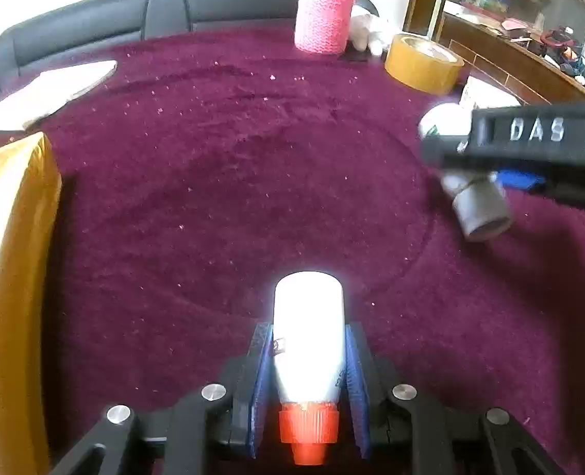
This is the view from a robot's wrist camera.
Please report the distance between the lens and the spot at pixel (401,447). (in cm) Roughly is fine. 6 centimetres
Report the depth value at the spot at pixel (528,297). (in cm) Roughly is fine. 15 centimetres
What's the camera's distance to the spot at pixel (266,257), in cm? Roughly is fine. 16 centimetres
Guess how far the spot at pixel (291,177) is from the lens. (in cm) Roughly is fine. 20 centimetres
